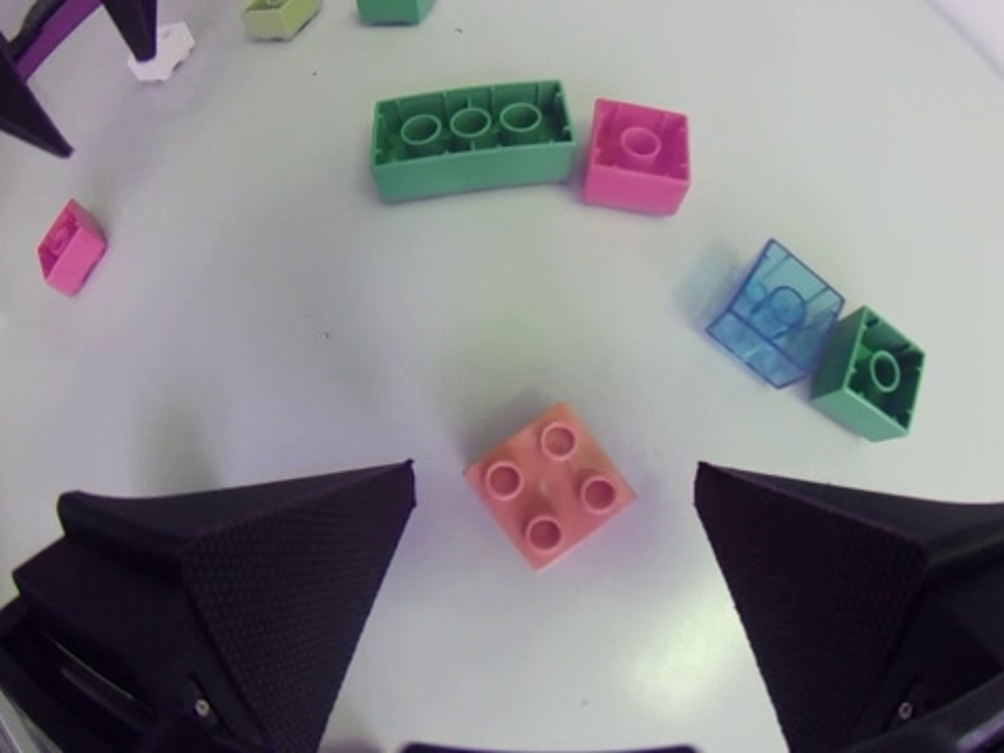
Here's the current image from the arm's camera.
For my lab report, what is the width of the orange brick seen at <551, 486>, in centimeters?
3 centimeters
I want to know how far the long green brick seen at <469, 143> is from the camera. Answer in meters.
0.14 meters
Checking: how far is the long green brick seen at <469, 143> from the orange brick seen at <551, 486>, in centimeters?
10 centimeters
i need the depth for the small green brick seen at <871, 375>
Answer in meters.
0.12 meters
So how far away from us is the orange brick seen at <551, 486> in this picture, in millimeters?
109 millimeters
